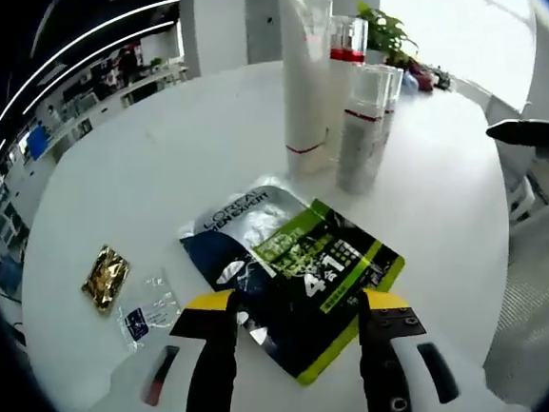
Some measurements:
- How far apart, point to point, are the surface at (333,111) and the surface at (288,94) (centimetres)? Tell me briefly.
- About 5.1 cm, straight-line.
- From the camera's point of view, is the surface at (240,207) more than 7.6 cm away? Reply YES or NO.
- YES
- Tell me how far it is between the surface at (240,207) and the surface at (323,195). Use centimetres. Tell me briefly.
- Estimated: 8.0 cm.
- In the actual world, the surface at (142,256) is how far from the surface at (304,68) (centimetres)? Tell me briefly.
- Somewhere around 21.0 cm.
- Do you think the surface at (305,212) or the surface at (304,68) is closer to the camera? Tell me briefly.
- It's the surface at (304,68).
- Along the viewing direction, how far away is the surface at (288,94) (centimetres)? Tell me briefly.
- That's 14.6 cm.
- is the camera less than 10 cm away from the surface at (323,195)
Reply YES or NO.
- NO
